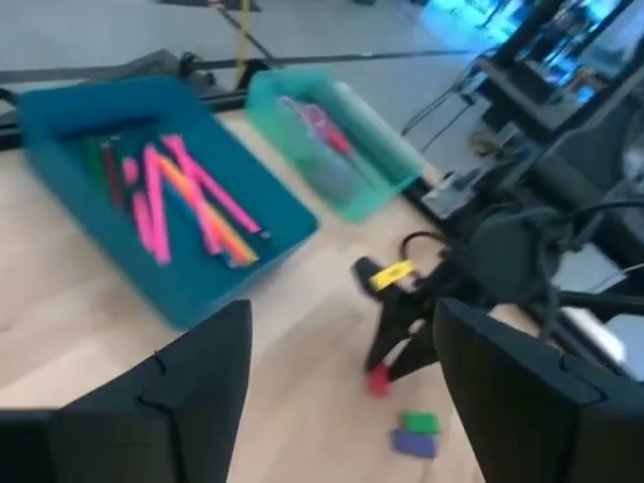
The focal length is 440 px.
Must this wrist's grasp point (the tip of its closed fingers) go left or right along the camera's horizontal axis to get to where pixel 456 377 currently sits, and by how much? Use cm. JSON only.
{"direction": "right", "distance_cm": 2.3}

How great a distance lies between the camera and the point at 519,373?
7.3cm

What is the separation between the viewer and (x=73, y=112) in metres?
0.419

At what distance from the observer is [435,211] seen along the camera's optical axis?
723mm

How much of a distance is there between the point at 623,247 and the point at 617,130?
29.36 inches

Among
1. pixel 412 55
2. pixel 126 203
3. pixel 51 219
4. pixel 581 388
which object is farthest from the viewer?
pixel 412 55

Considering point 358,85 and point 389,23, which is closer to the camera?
point 358,85

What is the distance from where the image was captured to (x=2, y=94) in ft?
3.937

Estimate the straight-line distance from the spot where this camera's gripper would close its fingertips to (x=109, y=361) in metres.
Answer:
0.289

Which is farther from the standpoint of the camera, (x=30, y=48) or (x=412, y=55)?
(x=412, y=55)

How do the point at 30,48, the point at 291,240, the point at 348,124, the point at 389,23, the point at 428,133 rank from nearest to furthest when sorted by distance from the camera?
1. the point at 291,240
2. the point at 348,124
3. the point at 30,48
4. the point at 428,133
5. the point at 389,23

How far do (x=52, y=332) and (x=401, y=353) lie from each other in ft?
1.062

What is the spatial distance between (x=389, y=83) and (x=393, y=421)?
364.4cm

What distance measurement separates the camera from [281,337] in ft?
1.411

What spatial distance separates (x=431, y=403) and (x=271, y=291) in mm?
214

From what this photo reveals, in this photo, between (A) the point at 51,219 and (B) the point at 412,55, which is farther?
(B) the point at 412,55

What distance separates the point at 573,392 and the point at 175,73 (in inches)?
48.88

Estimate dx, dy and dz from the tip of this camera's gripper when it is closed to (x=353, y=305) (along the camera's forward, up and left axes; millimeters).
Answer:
(403, -55, -30)

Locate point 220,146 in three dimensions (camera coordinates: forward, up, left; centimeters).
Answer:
(50.5, 11.1, 11.9)

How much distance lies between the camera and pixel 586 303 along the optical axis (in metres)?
0.648

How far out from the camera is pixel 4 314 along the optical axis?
0.312m

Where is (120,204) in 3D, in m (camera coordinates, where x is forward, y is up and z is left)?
(0.419, 0.036, 0.199)

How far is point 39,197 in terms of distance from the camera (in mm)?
387

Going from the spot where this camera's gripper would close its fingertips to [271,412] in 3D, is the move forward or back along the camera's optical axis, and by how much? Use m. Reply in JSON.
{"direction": "forward", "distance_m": 0.264}

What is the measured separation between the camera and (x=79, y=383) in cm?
31.0

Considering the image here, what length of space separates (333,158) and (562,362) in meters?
0.532

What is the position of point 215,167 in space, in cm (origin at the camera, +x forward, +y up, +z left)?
(51.6, 8.9, 12.8)
